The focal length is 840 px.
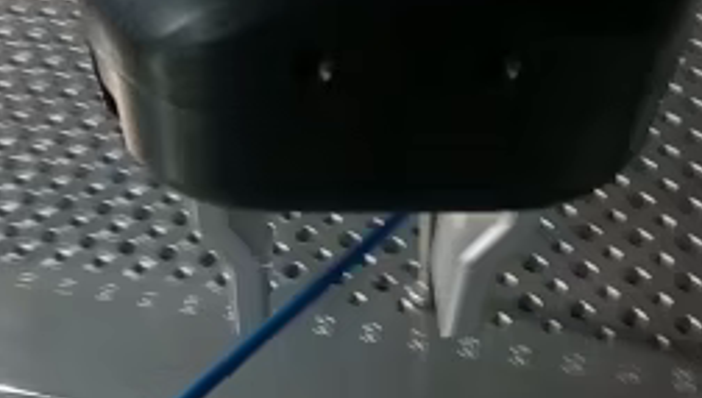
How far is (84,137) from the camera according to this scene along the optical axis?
430 mm

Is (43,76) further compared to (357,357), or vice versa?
(43,76)

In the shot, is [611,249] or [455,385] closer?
[455,385]

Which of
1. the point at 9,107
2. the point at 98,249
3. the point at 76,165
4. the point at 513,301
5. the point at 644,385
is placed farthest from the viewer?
the point at 9,107

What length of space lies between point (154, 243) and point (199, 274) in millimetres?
29

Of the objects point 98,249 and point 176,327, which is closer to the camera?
point 176,327

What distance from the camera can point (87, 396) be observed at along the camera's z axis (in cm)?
33.6

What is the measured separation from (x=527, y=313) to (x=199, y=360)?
0.14m

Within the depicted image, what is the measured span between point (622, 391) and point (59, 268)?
0.24 meters

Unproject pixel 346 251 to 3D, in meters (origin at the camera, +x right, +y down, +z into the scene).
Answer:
(-0.002, 0.023, 0.371)

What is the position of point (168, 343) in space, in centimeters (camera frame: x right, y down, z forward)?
(-7.7, 6.1, 35.0)

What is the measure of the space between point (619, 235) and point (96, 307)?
0.748 ft

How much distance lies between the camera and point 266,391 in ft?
1.09

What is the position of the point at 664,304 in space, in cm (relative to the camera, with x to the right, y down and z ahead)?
(12.5, 4.3, 34.6)

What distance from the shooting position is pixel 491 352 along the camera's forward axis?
33.8 cm

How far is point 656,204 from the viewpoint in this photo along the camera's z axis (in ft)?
1.24

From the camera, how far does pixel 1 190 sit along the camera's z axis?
41.2 cm

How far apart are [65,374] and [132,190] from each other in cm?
10.0

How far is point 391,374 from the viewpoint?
33.4 centimetres

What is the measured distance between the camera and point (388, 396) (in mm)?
328

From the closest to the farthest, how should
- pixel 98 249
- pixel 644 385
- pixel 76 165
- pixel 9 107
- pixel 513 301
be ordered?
pixel 644 385, pixel 513 301, pixel 98 249, pixel 76 165, pixel 9 107

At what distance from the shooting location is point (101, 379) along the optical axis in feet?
1.12
